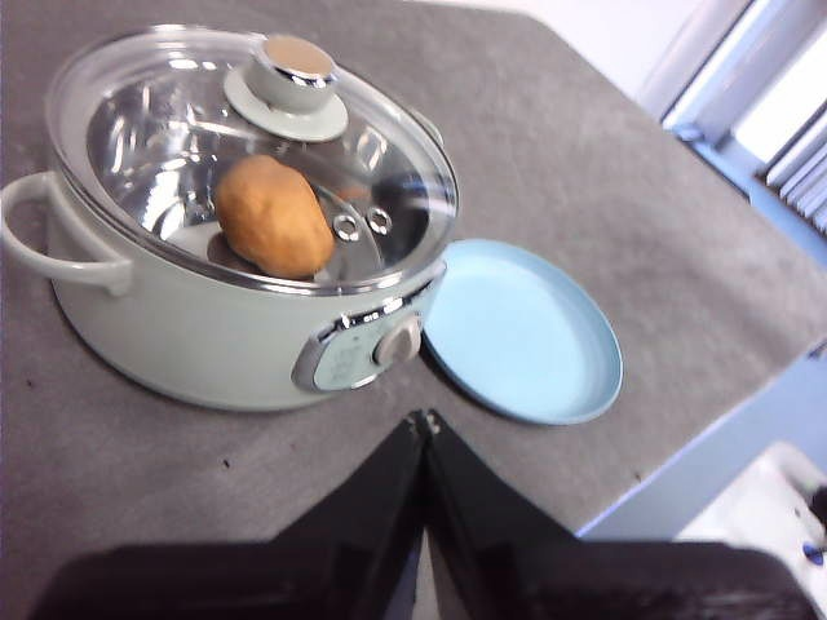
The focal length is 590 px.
[INFO] the knob at x=401, y=342 span across: 35 millimeters
[INFO] range to the plate at x=514, y=332: 525 millimeters
[INFO] true length of the lid at x=153, y=110: 236 millimeters
[INFO] depth reading for the lid at x=153, y=110: 362 millimeters
